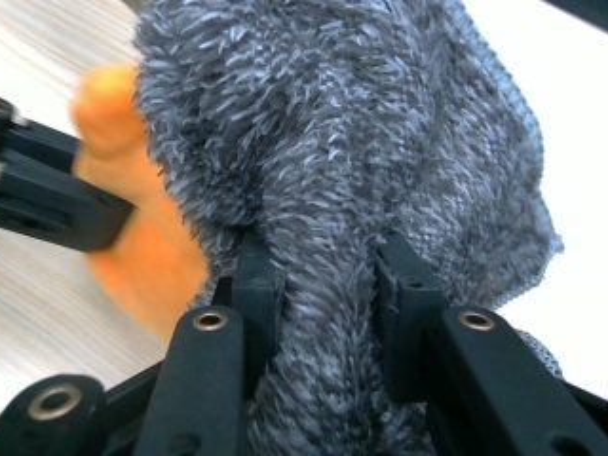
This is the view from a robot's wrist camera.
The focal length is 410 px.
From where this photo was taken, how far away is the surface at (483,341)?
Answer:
around 0.07 m
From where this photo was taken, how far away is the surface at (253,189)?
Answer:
around 0.09 m
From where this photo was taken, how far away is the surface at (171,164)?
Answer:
around 0.08 m
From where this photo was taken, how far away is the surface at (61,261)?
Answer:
around 0.20 m
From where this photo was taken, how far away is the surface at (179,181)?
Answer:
around 0.08 m
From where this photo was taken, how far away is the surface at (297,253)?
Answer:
around 0.08 m
